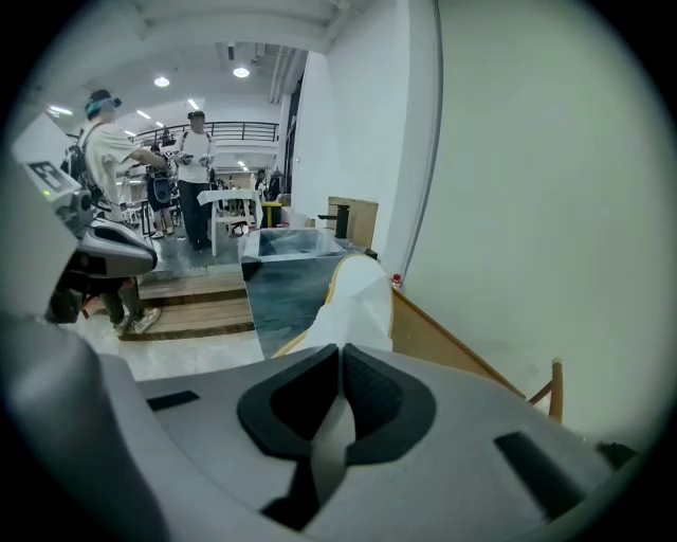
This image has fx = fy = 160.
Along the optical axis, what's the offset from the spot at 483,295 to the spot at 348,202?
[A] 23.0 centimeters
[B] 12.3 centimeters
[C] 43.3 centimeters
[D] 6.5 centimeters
C

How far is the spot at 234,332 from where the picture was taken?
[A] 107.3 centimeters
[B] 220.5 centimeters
A

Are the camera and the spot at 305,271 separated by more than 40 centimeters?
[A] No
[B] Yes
B

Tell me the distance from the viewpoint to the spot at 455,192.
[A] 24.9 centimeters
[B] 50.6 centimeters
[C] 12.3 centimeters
B

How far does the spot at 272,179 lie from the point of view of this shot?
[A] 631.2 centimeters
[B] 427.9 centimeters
B

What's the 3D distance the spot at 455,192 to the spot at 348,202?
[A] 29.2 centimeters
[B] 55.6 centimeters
B

